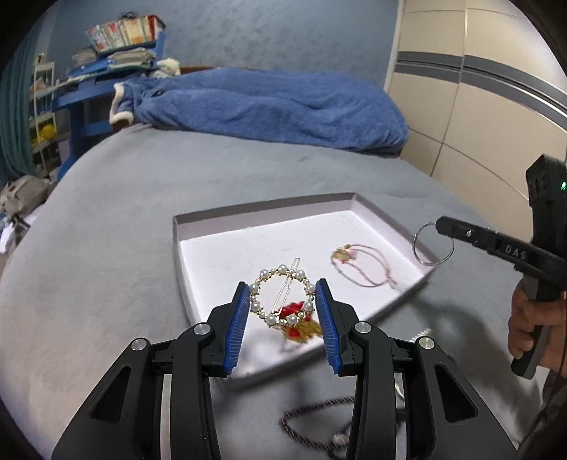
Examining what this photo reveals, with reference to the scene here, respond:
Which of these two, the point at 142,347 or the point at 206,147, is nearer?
the point at 142,347

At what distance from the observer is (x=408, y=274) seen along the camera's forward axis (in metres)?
0.262

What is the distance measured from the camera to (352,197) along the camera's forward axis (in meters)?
0.364

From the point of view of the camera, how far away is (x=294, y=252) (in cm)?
26.7

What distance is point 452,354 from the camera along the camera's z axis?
162 millimetres

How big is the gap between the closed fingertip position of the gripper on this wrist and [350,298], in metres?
0.118

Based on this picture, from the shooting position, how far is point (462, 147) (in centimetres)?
99.8

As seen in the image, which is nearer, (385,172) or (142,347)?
(142,347)

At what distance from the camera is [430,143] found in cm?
126.6

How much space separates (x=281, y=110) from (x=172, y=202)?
70.4 centimetres

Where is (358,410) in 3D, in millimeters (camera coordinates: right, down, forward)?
(22, 53, 46)

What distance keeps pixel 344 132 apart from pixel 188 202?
801mm

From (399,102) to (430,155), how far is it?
0.608 metres

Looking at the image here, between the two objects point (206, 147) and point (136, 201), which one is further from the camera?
point (206, 147)

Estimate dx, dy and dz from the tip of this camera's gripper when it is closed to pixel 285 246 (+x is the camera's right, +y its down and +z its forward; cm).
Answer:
(0.3, -1.9, 14.2)

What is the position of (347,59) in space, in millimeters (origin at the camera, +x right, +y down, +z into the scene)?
(548, -1489, 1366)

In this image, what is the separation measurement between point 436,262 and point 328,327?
0.245 m

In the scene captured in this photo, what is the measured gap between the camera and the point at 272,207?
0.295 metres

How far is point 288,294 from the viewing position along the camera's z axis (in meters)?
0.212

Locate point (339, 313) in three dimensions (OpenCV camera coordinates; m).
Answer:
(0.025, 0.035, 0.089)

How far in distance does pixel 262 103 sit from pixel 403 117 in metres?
0.721

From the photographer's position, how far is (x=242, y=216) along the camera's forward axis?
0.276 metres

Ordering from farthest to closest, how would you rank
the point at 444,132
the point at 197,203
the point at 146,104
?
1. the point at 444,132
2. the point at 146,104
3. the point at 197,203

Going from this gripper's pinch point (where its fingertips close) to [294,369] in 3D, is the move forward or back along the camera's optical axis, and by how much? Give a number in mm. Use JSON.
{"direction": "forward", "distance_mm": 20}

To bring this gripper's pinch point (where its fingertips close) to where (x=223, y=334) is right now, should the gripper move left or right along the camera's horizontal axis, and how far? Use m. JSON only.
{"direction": "left", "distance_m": 0.024}

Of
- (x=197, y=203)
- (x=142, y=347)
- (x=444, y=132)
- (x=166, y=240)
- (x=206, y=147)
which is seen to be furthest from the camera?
(x=444, y=132)

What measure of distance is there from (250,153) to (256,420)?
0.611 meters
